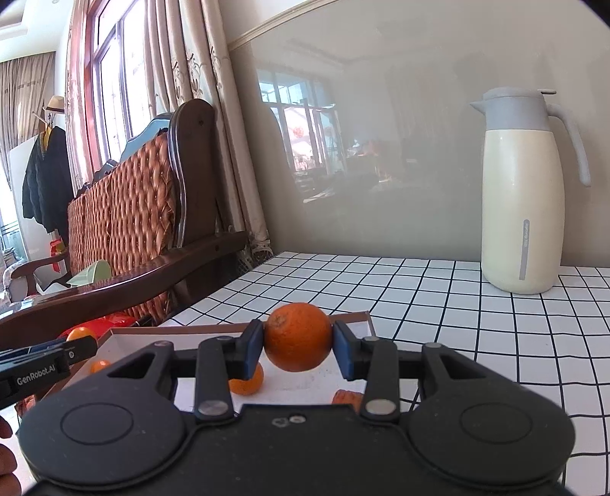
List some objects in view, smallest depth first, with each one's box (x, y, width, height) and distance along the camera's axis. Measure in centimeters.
cream thermos jug: [470, 87, 121, 207], 26.6 cm
beige curtain: [145, 0, 128, 268], 57.9 cm
brown woven wooden sofa: [0, 99, 247, 250], 60.8 cm

